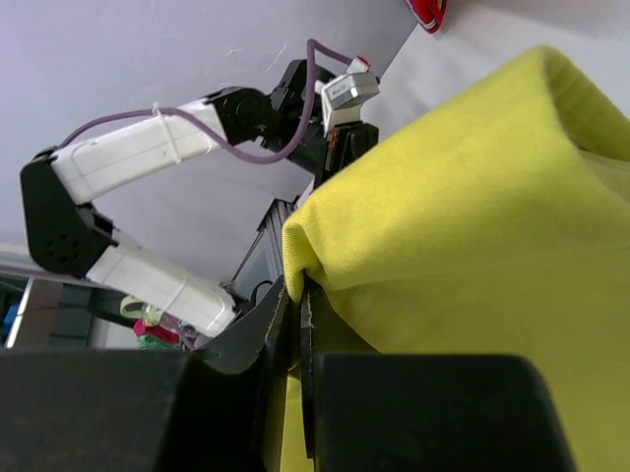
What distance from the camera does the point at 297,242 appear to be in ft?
0.413

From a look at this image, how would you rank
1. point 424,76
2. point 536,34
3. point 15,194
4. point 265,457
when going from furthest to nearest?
point 15,194, point 424,76, point 536,34, point 265,457

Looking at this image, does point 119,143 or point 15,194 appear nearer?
point 119,143

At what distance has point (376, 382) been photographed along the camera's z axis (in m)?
0.033

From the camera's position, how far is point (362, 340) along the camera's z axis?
3.45 inches

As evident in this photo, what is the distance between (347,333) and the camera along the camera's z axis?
0.091 m

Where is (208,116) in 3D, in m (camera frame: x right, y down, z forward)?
(-0.120, -0.141, 0.431)

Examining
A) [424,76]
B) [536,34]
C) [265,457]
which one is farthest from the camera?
[424,76]

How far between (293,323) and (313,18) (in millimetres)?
630

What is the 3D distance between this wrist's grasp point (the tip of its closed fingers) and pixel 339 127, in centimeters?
31.1

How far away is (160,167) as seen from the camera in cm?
43.8

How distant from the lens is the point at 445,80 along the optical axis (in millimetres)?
494

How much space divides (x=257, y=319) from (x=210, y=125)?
0.381 metres

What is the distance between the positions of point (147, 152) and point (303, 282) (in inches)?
14.46

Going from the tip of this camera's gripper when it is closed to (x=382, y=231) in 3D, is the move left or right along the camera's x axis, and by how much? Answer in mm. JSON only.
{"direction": "right", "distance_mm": 28}

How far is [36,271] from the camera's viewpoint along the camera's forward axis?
2.487ft

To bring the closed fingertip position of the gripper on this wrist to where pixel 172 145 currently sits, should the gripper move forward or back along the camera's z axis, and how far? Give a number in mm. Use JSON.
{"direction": "forward", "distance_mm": 283}

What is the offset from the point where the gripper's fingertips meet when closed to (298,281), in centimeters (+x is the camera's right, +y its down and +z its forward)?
(0.1, -0.4, -2.4)

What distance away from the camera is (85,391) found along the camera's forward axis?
32 mm

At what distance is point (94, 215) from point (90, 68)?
0.897 ft

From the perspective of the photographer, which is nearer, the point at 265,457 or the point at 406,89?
the point at 265,457

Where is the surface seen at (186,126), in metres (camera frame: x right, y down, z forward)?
(-0.144, -0.129, 0.429)

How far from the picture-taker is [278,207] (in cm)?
85.4

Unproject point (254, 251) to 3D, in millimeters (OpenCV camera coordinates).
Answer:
(-143, 22, 910)

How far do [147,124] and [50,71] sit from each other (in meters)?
0.285

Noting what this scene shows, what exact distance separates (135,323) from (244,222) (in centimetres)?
137.8

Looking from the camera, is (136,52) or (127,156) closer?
(127,156)
